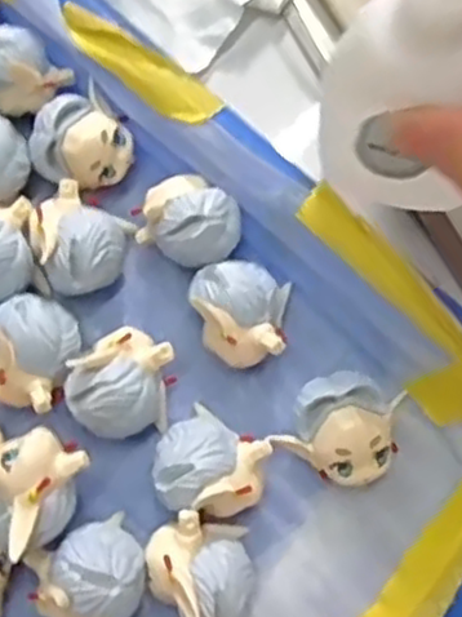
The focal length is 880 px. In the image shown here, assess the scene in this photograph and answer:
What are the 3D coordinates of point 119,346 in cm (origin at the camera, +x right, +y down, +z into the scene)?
(-2.9, 1.0, 22.6)

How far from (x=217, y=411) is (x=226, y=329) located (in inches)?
1.09

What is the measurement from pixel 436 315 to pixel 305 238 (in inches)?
1.54

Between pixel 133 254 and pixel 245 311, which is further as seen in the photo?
pixel 133 254

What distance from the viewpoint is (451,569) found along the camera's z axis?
8.56 inches

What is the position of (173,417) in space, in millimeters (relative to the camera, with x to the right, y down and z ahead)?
(-16, 30, 242)

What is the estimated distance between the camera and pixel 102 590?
0.208 meters

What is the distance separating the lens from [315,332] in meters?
0.248

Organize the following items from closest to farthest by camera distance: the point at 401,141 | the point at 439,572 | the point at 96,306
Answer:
the point at 401,141 → the point at 439,572 → the point at 96,306

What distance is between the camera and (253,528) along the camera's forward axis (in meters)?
0.237

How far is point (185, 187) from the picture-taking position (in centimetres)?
23.9

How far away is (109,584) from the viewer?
20.9cm

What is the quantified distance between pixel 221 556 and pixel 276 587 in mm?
24

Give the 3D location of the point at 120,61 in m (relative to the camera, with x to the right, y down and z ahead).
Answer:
(-0.030, -0.068, 0.235)

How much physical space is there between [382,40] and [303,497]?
4.77 inches

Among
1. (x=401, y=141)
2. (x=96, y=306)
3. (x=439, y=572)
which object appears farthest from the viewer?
(x=96, y=306)

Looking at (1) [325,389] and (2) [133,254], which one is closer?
(1) [325,389]

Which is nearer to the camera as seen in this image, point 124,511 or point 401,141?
point 401,141

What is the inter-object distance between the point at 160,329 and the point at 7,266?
0.046m

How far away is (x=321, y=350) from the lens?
248mm

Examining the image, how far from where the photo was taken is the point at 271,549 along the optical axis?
0.772 ft

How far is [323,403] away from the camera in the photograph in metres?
0.228

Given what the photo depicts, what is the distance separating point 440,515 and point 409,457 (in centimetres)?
1.8
